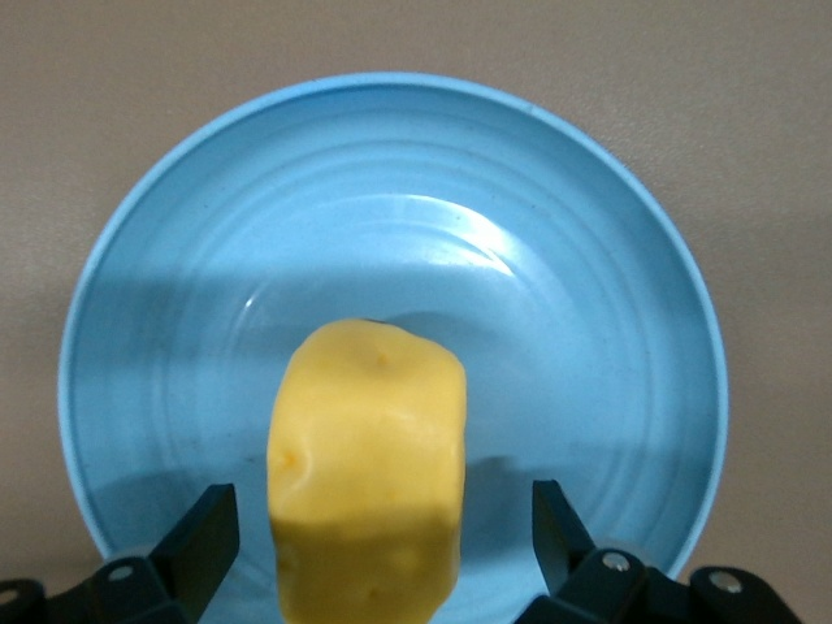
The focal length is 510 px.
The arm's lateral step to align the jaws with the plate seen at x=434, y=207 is 0.016 metres right.
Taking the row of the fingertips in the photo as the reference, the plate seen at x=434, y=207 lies above it.
